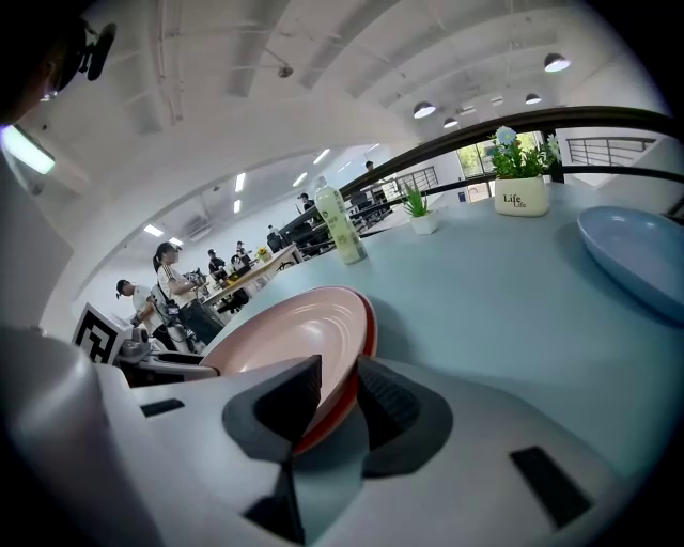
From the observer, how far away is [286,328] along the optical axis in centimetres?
21.9

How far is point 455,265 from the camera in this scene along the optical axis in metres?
0.21

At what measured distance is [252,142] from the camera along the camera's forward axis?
191.9 cm

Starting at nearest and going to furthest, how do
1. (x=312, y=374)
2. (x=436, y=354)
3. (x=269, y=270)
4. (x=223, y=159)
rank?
(x=312, y=374) → (x=436, y=354) → (x=269, y=270) → (x=223, y=159)

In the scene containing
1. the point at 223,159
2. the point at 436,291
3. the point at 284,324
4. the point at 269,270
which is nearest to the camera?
the point at 436,291

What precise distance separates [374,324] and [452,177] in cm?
793.9

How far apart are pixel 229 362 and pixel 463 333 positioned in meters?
0.29

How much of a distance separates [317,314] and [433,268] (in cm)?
18.5

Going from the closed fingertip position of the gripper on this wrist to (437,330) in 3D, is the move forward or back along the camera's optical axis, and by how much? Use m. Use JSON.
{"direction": "forward", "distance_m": 0.036}

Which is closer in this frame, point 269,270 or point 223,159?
point 269,270

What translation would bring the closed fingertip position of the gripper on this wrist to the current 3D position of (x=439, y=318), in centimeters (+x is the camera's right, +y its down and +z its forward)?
(11.1, -1.0, 4.6)

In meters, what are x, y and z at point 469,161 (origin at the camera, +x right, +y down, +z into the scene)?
(5.034, -4.561, 4.534)

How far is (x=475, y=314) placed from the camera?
0.13 metres

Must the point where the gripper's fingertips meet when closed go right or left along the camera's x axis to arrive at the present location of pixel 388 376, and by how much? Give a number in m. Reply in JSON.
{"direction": "right", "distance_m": 0.031}

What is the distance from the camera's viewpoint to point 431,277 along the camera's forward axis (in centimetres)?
21.8

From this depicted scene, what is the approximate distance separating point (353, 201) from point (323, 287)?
4.55 m

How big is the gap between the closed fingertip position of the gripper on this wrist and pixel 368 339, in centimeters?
3.3

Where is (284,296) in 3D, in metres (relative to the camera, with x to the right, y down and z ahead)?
(-0.155, 0.051, 0.430)

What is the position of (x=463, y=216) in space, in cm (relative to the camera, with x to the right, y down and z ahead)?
(31.1, -15.7, 34.1)

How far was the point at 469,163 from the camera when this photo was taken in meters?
4.59

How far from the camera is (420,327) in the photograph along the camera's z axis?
156 millimetres

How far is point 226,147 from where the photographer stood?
1.70 m

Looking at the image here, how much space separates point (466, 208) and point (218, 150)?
2990 millimetres

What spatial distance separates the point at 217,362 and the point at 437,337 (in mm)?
284

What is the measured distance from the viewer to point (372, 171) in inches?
34.25

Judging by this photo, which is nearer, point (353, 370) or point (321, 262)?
point (353, 370)

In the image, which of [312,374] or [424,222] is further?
[424,222]
